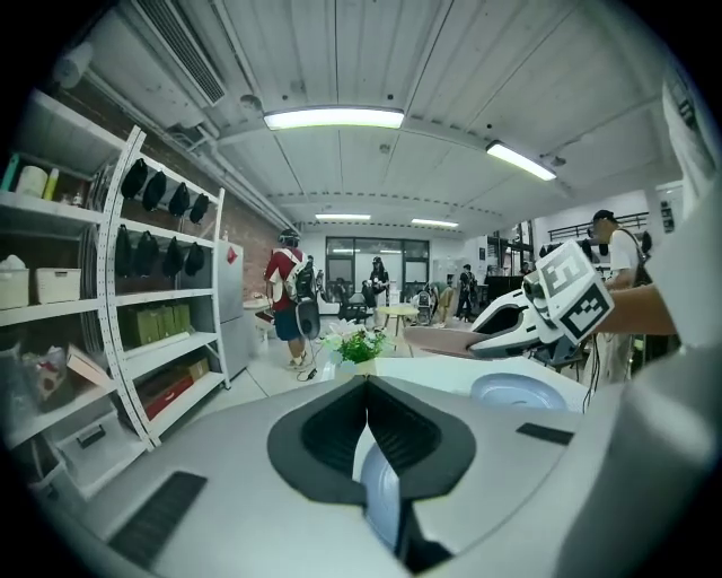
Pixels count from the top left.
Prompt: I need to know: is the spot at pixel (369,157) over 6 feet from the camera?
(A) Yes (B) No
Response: A

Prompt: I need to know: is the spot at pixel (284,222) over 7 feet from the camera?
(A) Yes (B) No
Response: A

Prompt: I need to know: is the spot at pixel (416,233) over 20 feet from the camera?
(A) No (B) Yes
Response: A

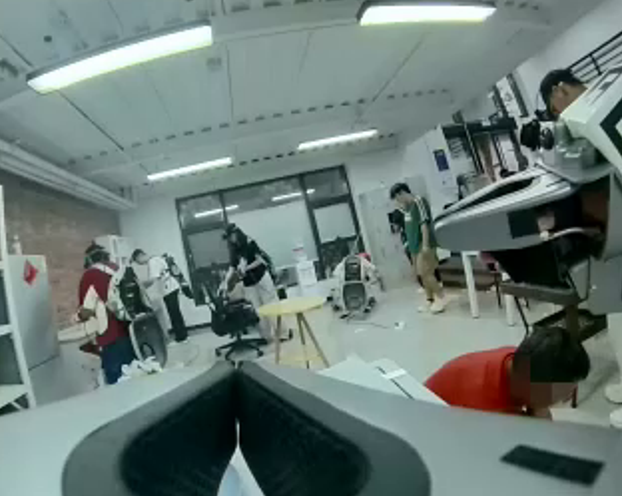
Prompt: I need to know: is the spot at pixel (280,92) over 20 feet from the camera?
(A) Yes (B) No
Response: B

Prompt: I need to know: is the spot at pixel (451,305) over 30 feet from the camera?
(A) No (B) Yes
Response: A

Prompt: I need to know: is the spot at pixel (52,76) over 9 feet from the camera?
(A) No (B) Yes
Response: A

